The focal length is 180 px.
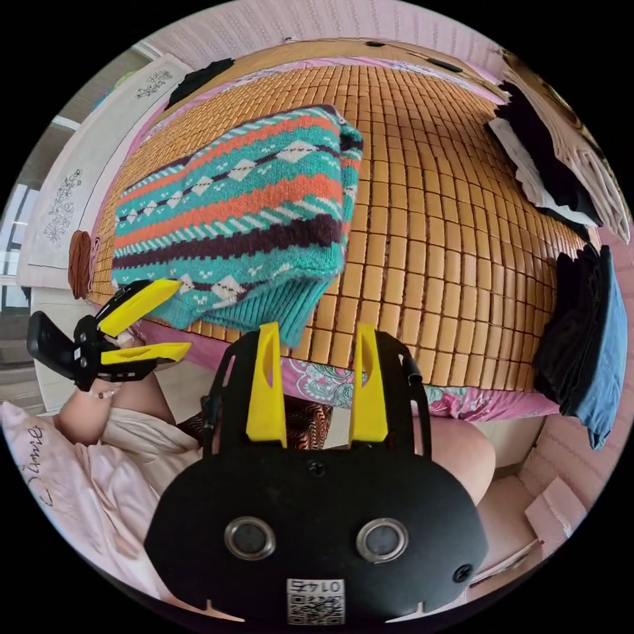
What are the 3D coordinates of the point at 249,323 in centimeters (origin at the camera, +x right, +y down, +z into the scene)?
(-9.9, -0.1, 26.4)

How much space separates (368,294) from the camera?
254 mm

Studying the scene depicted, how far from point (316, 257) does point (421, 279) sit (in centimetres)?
15.8

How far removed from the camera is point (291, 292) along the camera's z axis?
239 mm

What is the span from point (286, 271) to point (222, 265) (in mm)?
118

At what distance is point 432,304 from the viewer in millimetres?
237

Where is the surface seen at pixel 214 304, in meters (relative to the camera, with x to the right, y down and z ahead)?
(-0.158, -0.030, 0.261)

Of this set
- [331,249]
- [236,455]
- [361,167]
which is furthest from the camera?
[361,167]

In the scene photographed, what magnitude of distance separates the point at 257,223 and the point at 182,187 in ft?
0.836

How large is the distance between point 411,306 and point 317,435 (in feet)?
1.926

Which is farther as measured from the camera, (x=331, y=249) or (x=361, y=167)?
(x=361, y=167)

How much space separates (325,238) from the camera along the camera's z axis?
186 millimetres

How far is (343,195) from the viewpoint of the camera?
222mm

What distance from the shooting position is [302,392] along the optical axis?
298mm

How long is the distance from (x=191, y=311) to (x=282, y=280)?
0.191m

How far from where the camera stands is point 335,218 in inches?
7.34

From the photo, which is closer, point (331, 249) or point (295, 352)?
point (331, 249)

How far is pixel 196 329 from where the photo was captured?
1.012 feet

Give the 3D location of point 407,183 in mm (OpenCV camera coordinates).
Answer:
(152, -233, 233)

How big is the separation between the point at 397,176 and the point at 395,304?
22.2cm

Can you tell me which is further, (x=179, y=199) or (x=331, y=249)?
(x=179, y=199)

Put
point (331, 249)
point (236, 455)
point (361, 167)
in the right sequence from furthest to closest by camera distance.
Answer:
point (361, 167), point (331, 249), point (236, 455)

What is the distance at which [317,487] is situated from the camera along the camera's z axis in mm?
40
